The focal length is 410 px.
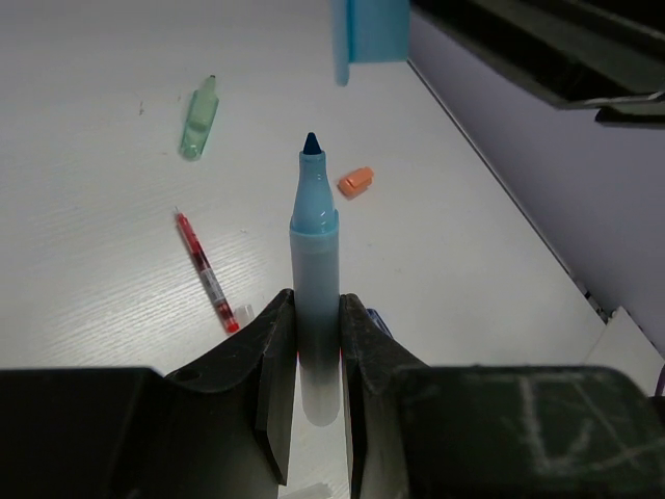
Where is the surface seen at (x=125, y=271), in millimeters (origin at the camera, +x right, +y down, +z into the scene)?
(-166, 13, 319)

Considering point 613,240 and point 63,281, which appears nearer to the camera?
point 63,281

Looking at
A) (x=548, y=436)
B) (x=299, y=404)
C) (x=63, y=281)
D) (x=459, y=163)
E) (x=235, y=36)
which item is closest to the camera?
(x=548, y=436)

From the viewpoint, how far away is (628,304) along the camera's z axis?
0.630 m

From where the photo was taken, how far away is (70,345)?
0.280 meters

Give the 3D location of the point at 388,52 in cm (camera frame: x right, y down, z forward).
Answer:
(1.2, -4.8, 9.5)

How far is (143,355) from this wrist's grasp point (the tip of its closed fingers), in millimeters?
211

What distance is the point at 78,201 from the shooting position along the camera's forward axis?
326 mm

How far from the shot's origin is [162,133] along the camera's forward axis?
39.1 centimetres

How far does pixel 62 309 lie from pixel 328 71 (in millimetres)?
440

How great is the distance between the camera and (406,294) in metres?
0.445

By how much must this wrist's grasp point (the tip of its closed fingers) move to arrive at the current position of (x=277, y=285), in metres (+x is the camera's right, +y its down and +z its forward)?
(-0.047, 0.012, 0.228)

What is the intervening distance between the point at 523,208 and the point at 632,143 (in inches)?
6.40

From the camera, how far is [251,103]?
463 millimetres

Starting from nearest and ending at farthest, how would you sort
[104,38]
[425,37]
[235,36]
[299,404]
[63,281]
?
[299,404]
[63,281]
[104,38]
[235,36]
[425,37]

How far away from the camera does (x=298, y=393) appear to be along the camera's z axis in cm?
9.4

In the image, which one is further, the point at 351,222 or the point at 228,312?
the point at 351,222

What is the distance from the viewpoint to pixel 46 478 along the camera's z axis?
1.13 inches

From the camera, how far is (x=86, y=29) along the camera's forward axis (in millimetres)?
403

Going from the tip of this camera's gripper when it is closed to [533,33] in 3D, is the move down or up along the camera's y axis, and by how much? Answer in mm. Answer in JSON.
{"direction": "up", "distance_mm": 61}

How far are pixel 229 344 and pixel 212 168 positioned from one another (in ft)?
1.114

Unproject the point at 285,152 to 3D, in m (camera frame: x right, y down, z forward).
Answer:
(-0.056, -0.115, 0.455)

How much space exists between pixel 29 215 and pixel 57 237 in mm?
26

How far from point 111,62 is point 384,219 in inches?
12.90

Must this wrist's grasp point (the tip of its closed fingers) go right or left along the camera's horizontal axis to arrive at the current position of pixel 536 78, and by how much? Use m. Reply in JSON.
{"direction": "right", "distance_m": 0.056}

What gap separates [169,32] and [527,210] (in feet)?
1.933

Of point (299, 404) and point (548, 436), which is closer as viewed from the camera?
point (548, 436)
